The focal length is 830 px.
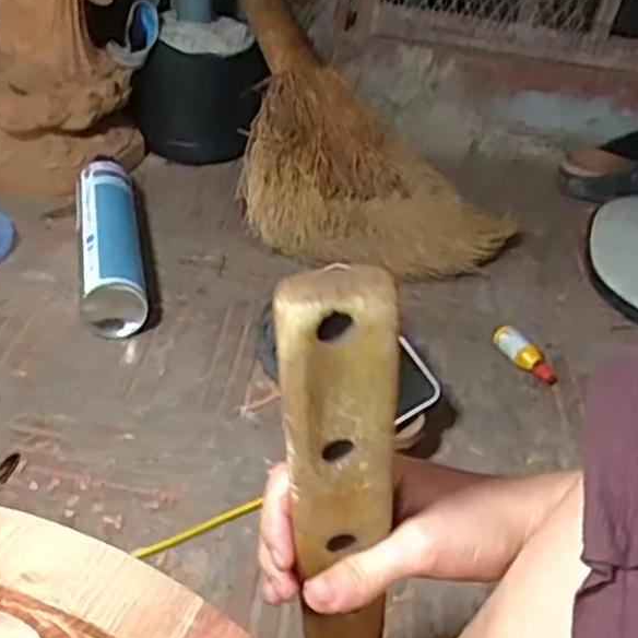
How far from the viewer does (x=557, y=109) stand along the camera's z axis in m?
1.200

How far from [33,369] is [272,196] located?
335 millimetres

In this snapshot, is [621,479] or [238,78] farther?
[238,78]

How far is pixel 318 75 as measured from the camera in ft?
3.342

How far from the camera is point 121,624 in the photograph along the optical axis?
0.283m

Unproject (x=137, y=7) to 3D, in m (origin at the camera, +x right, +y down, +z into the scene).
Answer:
(-0.233, -0.396, 1.042)

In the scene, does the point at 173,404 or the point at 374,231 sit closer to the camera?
the point at 173,404

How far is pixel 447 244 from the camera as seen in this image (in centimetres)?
97.0

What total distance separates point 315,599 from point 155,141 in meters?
0.873

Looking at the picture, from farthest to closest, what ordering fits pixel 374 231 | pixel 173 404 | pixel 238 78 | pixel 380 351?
pixel 238 78
pixel 374 231
pixel 173 404
pixel 380 351

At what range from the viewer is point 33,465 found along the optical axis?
26.01 inches

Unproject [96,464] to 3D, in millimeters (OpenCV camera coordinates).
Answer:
(-185, 121, 670)

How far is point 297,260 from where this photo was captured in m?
0.940

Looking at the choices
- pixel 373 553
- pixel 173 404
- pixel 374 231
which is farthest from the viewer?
pixel 374 231

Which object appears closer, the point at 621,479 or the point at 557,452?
the point at 621,479

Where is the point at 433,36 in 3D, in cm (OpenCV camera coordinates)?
(15.2, -38.4, 115.3)

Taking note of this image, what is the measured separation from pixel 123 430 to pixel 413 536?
409 millimetres

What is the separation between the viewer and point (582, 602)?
297 millimetres

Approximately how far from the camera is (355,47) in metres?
1.181

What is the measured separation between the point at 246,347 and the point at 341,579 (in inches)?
19.08

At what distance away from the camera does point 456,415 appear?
778 millimetres

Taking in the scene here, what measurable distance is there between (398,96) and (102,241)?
0.571 metres

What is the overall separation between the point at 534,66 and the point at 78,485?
0.853 meters
